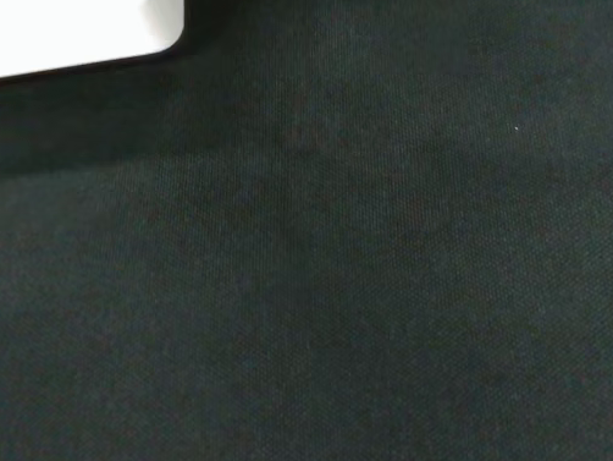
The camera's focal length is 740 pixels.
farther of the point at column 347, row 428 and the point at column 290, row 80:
The point at column 290, row 80.
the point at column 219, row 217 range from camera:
0.16 m.
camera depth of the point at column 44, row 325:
0.16 m.
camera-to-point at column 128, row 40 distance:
0.16 m.
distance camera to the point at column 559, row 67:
0.16 m.
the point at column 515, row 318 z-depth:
0.14 m.
